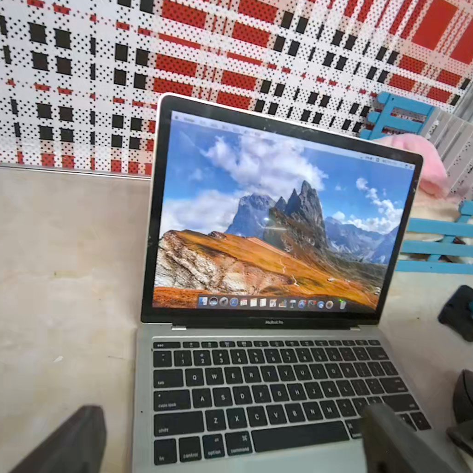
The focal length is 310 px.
[INFO] fingertip distance (the black mouse at <469, 392>): 0.386 m.
[INFO] fingertip distance (the laptop at <281, 203>): 0.249 m.
